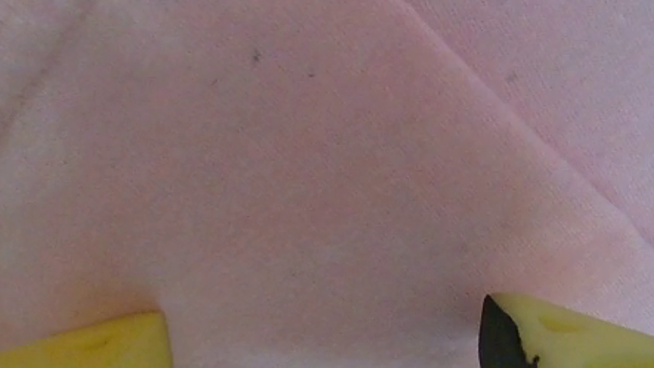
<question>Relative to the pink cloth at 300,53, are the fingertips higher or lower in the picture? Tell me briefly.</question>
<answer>In the picture, the fingertips appear lower than the pink cloth at 300,53.</answer>
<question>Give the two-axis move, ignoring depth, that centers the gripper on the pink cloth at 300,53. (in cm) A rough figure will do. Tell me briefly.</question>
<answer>You'd go 0 centimeters left and 4 centimeters up.</answer>
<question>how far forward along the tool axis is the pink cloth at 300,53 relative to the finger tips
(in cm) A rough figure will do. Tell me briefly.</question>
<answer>It's 1 centimeter.</answer>
